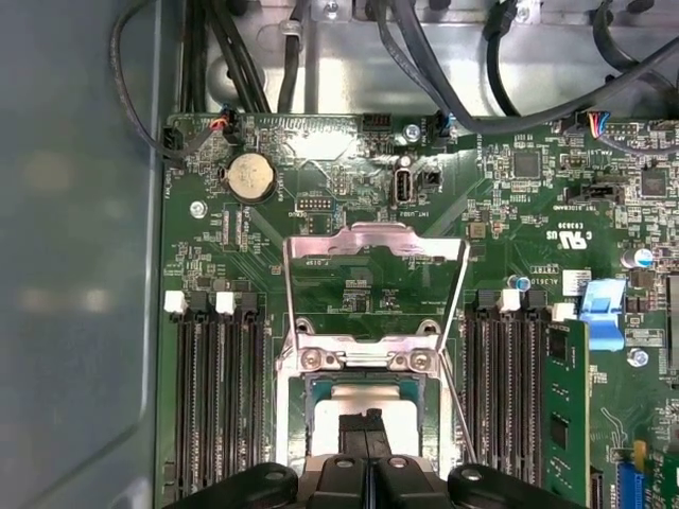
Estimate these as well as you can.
Query: How far off is the surface at [547, 87] from the surface at [38, 354]? Tell me briefly.
Result: Straight-line distance, the surface at [38, 354] to the surface at [547, 87]: 9.2 inches.
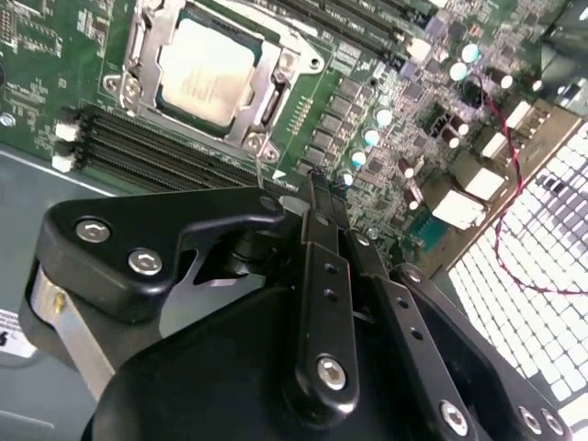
Query: How far off is the cpu cover at [145, 47] from the motherboard at [386, 55]? Tell me briefly.
Result: Straight-line distance, the motherboard at [386, 55] to the cpu cover at [145, 47]: 4.7 inches.
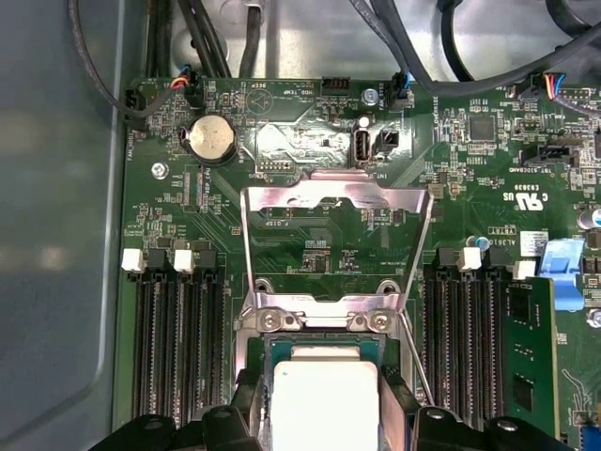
Query: How far off is the thin locking lever at [413, 349] from the cpu cover at [315, 193]? Tell me briefly.
Result: Straight-line distance, the cpu cover at [315, 193] to the thin locking lever at [413, 349]: 3.2 inches.
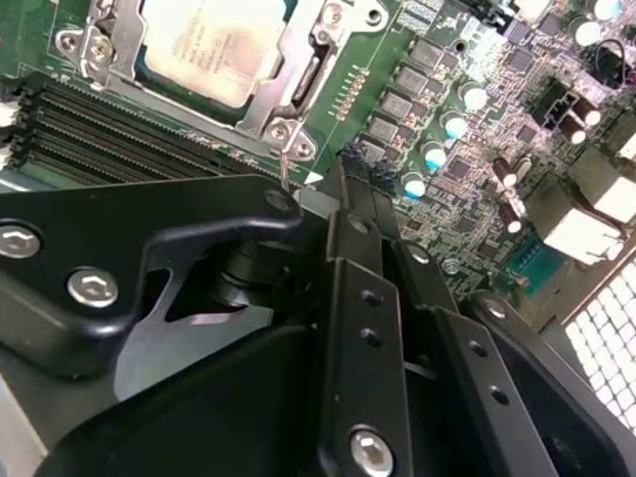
Query: How far off is the thin metal locking lever at [287, 156] from the surface at [606, 65]? Tell me briefly.
Result: Straight-line distance, the surface at [606, 65] to the thin metal locking lever at [287, 156]: 4.6 inches.
